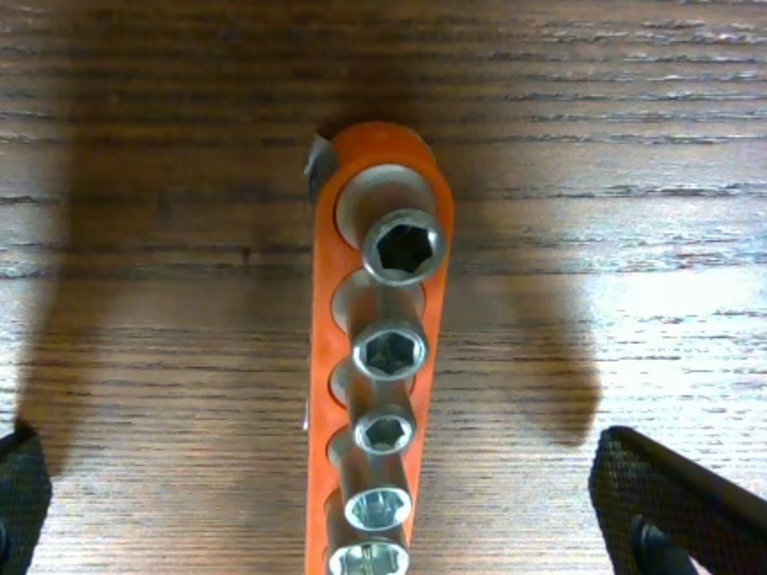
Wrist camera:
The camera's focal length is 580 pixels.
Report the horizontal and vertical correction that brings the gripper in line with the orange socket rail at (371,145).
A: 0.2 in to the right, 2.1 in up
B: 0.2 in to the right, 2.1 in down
A: 0.2 in to the right, 2.1 in up
